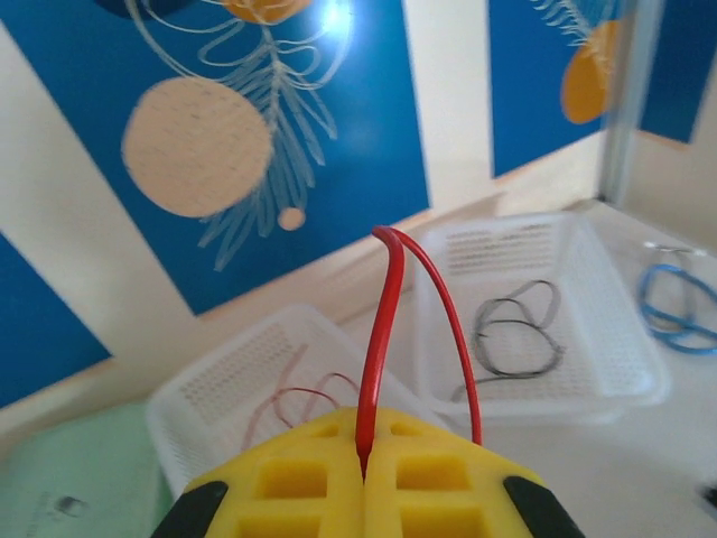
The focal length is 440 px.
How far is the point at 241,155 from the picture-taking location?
562 mm

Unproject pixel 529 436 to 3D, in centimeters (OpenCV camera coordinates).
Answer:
(21.1, 20.9, 54.3)

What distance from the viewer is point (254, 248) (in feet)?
2.099

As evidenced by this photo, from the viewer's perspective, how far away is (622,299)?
21.20 inches

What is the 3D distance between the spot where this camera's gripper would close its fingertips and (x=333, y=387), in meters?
0.575

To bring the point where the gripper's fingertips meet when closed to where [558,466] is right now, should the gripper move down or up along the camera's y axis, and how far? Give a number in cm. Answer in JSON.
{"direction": "down", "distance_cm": 19.6}

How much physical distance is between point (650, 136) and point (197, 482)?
93.1 cm

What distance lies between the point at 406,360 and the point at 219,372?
0.277m

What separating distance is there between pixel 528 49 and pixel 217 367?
0.654m

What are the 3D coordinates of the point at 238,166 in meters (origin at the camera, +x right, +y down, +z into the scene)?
(-0.156, -0.132, 0.568)

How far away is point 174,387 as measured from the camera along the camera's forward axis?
23.38 inches

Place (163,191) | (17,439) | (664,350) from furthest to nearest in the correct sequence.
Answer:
(17,439)
(664,350)
(163,191)

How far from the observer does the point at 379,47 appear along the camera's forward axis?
56.5 centimetres

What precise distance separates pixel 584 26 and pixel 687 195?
1.126ft

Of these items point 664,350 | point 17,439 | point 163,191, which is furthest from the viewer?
point 17,439

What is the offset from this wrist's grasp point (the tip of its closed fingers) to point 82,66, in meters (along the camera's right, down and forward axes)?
(-0.285, -0.241, 0.353)

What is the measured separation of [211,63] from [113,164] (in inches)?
6.34

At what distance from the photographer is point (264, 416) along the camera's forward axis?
64.0 centimetres

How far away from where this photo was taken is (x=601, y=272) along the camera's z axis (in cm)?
58.8

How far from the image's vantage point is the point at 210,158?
548 millimetres

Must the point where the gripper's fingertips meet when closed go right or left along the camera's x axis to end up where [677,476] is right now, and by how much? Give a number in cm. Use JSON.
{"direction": "right", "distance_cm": 34.5}

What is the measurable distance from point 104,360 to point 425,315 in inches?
18.19

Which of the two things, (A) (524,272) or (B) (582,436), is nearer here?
(B) (582,436)

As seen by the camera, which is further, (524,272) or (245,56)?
(524,272)

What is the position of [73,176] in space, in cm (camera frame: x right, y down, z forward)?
(-32.3, -10.4, 49.3)

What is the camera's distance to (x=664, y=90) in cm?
72.0

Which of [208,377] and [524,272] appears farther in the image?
[524,272]
